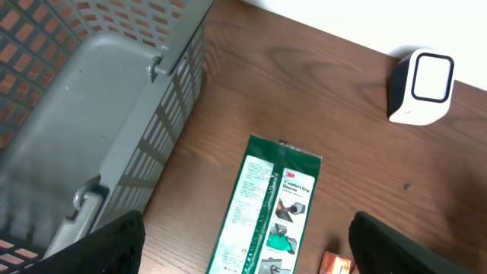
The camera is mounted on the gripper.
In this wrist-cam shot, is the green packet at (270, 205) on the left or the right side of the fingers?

Right, judging by the image.

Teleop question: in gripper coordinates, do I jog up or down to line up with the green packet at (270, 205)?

Go down.

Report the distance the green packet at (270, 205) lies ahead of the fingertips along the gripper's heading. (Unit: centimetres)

25.6 cm.

